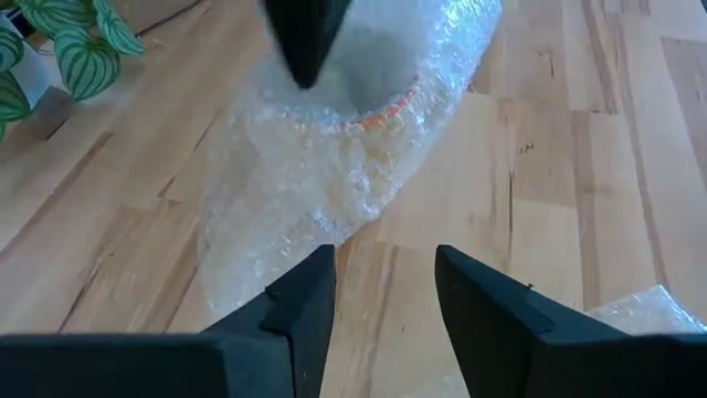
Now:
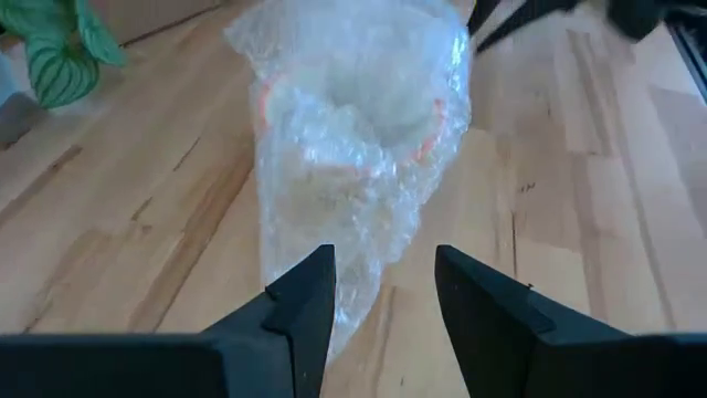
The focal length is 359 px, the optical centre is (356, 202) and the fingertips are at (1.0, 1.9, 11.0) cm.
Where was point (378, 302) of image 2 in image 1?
[380, 257]
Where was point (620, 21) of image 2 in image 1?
out of view
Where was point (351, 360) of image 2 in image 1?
[356, 311]
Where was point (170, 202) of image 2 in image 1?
[192, 178]
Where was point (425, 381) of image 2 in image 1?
[425, 332]
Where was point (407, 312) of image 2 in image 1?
[408, 269]
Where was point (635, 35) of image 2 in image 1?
out of view
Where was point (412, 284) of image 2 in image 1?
[413, 242]
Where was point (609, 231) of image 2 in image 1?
[606, 188]
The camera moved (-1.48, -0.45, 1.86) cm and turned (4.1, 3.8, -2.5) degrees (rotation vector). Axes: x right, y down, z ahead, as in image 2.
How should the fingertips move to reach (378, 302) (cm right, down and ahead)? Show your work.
Same point in image 1: (380, 257)
Lens distortion: small
With the camera's turn undone = (380, 257) rotated by (-4.1, -3.8, 2.5) degrees = (353, 284)
Parallax in x = 353 - 378 = -25 px
Pixels from centre = 353 - 356 = -3 px
Depth = (focal length * move right - pixels from centre * move ahead) / parallax = (359 * (-1.48) - (-3) * 1.86) / (-25) = (-531.32 - (-5.58)) / (-25) = -525.74 / (-25) = 21.0 cm
Right of the camera = (x - centre x) * depth / focal length = (378 - 356) * 21.0 / 359 = 1.3 cm
Down from the camera = (y - centre y) * depth / focal length = (302 - 202) * 21.0 / 359 = 5.8 cm
From the fingertips = (right, down, depth) - fingertips = (1.3, 5.8, 21.0) - (1.0, 1.9, 11.0) = (0.3, 3.9, 10.0) cm
Between the fingers? no
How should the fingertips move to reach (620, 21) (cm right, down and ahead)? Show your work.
Same point in image 1: out of view, so can't triangulate
Estimated depth ~ 23.8 cm
Right of the camera ~ 17.8 cm
Down from the camera ~ -12.2 cm
From the fingertips = (right, down, depth) - fingertips = (17.8, -12.2, 23.8) - (1.0, 1.9, 11.0) = (16.8, -14.1, 12.8) cm
Between the fingers? no
